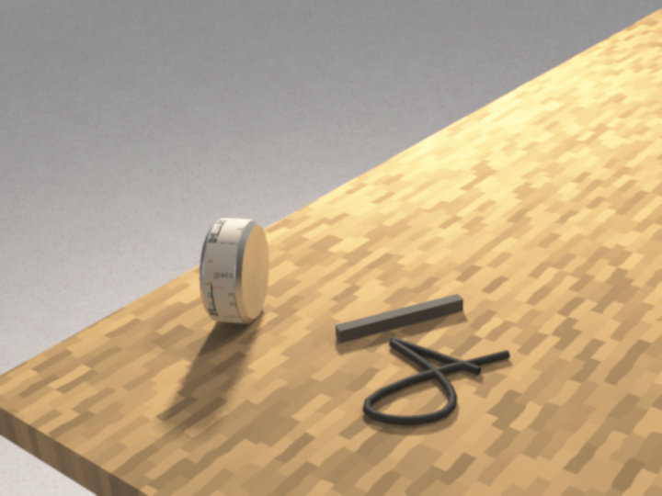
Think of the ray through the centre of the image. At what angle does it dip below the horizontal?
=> 27°
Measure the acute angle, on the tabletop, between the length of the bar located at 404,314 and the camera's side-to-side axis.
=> 21°
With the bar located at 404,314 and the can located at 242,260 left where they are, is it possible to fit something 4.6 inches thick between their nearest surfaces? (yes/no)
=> no
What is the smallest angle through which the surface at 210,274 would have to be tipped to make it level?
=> 66°
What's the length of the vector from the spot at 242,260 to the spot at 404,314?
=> 5.4 inches
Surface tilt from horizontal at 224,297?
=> 89°
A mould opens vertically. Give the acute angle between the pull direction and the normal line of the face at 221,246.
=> 35°
